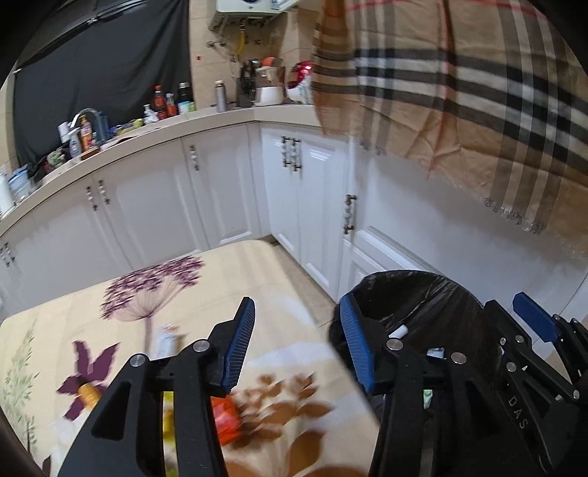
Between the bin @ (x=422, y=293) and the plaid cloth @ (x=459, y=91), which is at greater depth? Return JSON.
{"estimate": "bin"}
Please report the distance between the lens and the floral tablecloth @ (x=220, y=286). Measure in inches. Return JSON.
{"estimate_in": 10.0}
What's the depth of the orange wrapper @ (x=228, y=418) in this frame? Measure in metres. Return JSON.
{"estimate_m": 0.107}
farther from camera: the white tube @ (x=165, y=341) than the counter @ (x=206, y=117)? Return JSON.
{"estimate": false}
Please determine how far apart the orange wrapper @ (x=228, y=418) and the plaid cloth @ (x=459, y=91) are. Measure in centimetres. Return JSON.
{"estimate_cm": 42.8}
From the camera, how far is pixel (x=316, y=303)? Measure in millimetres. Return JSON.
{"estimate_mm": 927}
